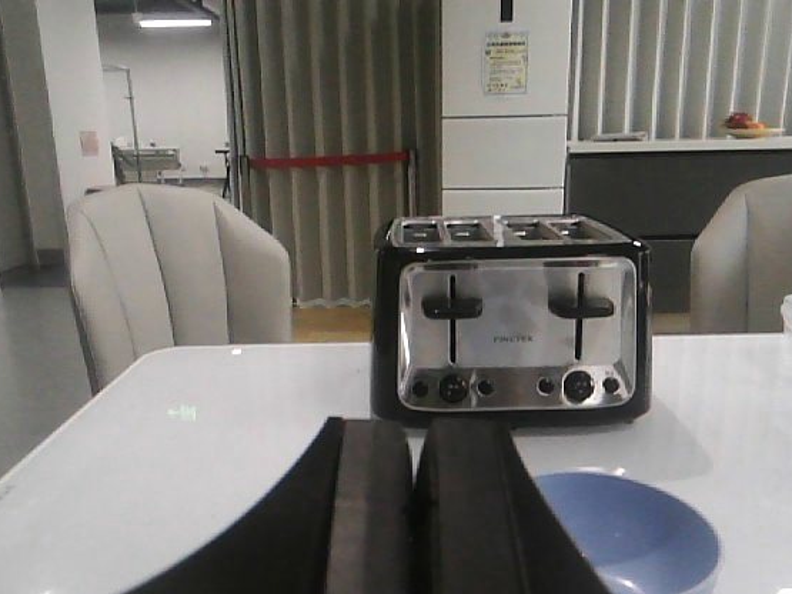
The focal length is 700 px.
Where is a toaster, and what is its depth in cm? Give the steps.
Position in the image: (513, 320)
Edges: (373, 320), (650, 320)
Size in the image = 650 − 373 = 277 px
True size ≈ 25.0 cm
Distance from the camera = focal length × true size ÷ size in the image = 700 × 25.0 ÷ 277 = 63.2 cm
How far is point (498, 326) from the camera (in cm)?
63.5
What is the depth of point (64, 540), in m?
0.499
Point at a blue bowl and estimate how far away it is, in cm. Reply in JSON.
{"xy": [650, 546], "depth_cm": 43.5}
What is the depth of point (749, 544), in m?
0.480
